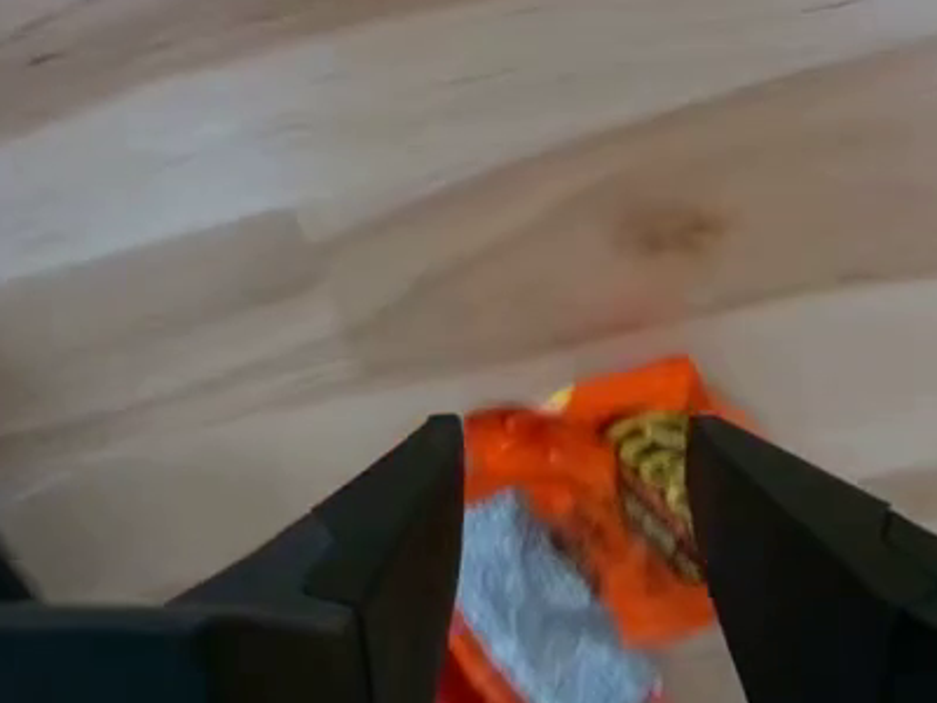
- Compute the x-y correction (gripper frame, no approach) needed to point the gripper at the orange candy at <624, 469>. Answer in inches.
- 0.5 inches to the right and 0.9 inches down
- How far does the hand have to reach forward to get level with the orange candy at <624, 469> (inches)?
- 1.2 inches
